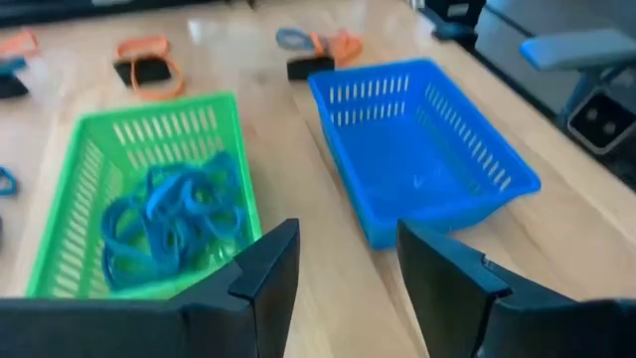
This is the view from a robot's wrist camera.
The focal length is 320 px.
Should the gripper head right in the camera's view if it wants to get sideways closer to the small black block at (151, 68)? no
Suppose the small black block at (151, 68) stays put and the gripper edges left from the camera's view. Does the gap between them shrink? yes
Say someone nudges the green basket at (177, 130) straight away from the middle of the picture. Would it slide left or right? left
